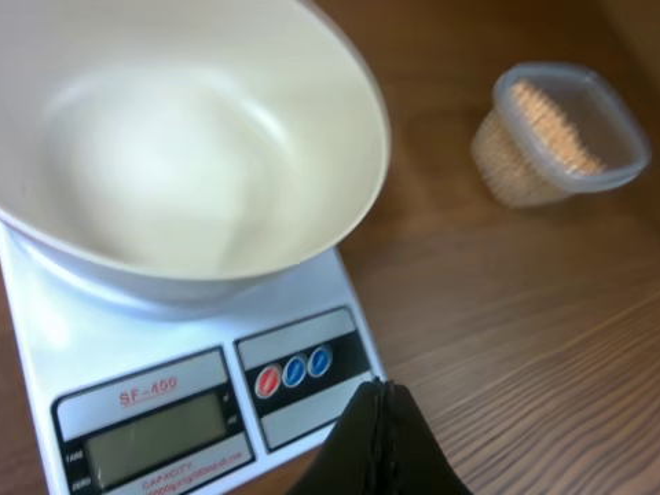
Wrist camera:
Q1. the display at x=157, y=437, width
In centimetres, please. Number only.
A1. 1.9

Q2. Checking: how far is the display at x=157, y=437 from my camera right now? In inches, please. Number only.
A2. 7.3

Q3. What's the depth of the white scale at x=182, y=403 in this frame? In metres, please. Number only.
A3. 0.195

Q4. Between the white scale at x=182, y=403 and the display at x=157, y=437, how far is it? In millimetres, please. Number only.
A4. 16

